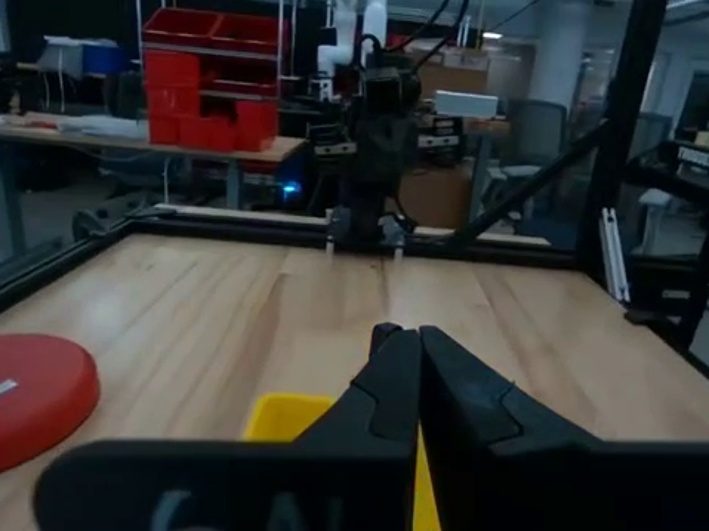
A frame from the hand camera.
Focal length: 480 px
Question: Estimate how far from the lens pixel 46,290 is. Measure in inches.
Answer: 22.5 in

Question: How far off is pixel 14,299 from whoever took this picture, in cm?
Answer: 53.4 cm

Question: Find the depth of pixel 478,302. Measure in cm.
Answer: 64.0 cm

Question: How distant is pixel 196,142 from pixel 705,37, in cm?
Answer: 458.3 cm

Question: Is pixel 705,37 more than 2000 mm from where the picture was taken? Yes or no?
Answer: Yes

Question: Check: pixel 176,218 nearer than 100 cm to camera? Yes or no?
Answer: Yes

